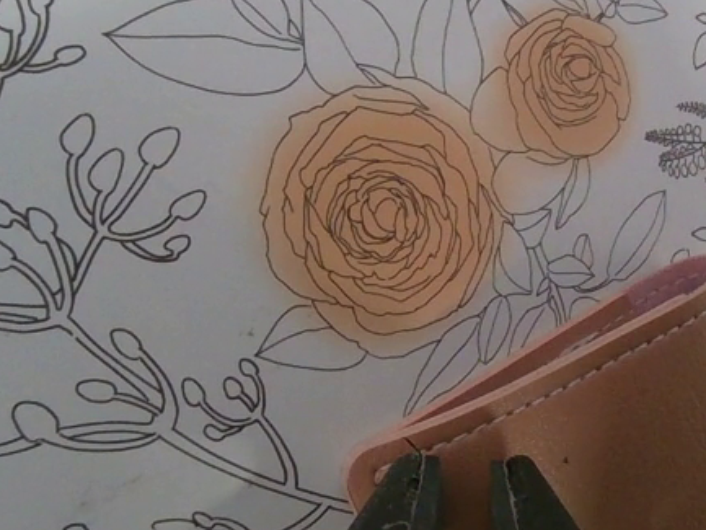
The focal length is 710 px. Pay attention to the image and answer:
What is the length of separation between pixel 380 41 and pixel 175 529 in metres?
0.075

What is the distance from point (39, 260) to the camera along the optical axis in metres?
0.093

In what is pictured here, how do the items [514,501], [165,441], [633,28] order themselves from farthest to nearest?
[633,28], [165,441], [514,501]

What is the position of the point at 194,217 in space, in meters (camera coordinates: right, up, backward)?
(-0.021, 0.006, -0.099)

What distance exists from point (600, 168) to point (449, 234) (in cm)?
3.3

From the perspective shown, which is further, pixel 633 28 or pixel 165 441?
pixel 633 28

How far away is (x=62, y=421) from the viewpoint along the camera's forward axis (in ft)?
0.310

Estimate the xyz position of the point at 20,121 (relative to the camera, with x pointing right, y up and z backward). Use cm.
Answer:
(-4.0, 1.8, -9.2)

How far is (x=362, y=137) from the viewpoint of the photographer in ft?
0.349

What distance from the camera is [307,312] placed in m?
0.104

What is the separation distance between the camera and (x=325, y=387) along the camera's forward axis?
105 millimetres

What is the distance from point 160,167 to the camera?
9.8cm

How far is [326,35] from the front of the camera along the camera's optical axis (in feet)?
0.342

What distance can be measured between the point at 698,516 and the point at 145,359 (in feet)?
0.275

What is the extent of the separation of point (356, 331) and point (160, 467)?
32mm

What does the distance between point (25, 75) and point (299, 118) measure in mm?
34

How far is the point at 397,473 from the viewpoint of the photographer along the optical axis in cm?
8.6

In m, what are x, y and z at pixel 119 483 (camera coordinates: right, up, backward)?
(-0.029, -0.028, -0.097)

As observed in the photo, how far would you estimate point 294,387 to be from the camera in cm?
10.4

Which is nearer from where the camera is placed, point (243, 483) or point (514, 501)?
point (514, 501)

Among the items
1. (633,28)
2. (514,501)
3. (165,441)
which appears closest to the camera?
(514,501)

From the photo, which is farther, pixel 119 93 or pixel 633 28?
pixel 633 28

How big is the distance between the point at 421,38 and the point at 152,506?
7.7cm
